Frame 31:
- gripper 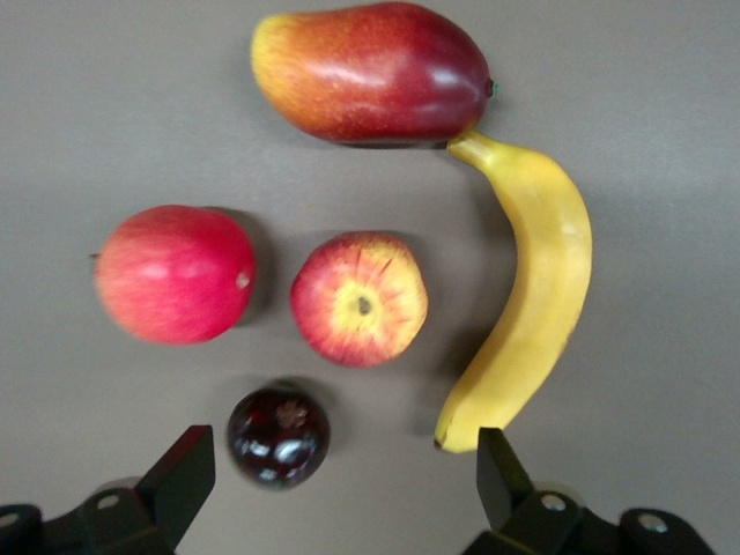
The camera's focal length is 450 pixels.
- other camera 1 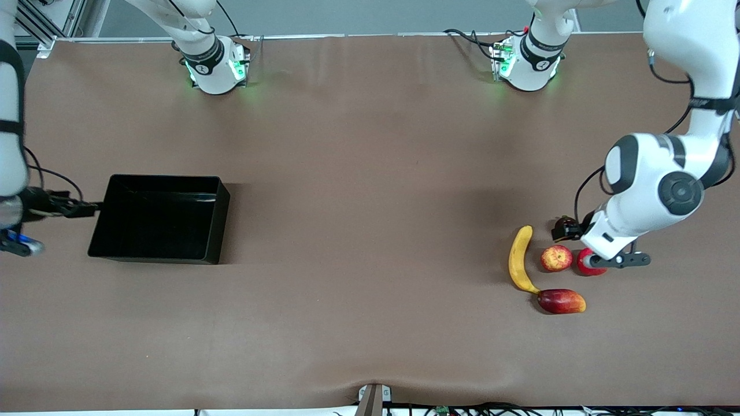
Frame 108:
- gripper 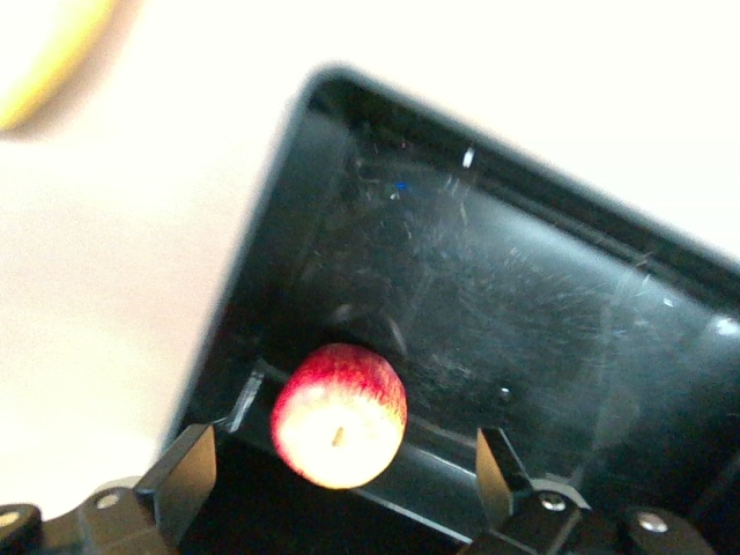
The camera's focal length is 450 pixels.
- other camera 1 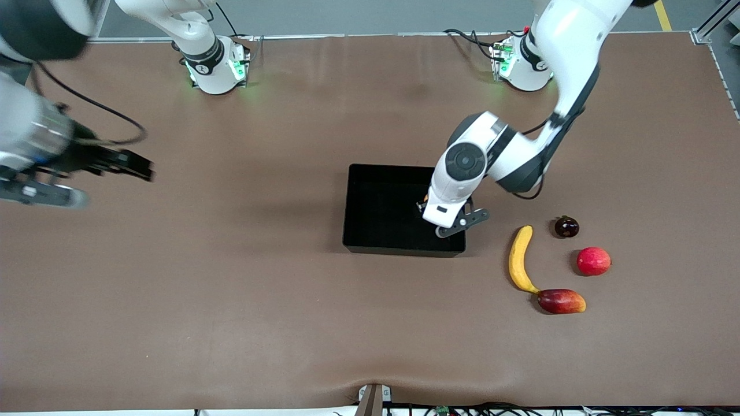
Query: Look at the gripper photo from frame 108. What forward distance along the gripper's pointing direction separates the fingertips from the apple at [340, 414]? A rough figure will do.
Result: Estimated 2 in.
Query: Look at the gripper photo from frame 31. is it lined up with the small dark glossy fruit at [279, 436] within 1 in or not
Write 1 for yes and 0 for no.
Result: 0
